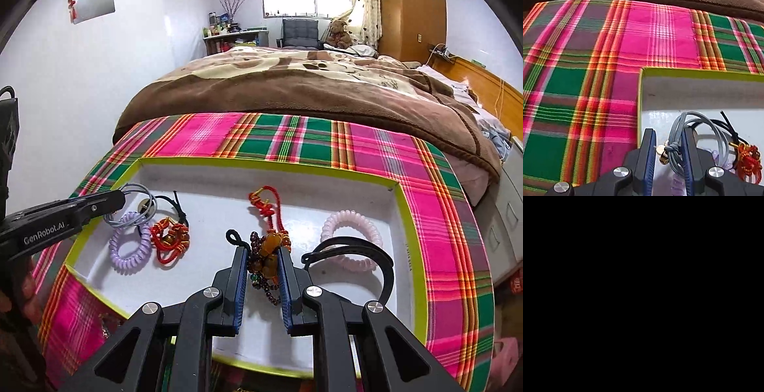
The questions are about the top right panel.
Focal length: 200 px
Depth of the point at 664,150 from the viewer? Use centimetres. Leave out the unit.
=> 13
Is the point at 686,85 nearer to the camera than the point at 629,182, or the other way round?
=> point at 629,182
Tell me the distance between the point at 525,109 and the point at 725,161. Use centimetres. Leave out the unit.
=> 18
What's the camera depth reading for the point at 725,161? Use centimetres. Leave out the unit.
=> 14
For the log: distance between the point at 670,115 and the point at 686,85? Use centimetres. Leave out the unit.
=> 3
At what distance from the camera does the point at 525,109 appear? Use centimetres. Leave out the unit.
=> 16
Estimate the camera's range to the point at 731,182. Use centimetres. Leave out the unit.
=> 7
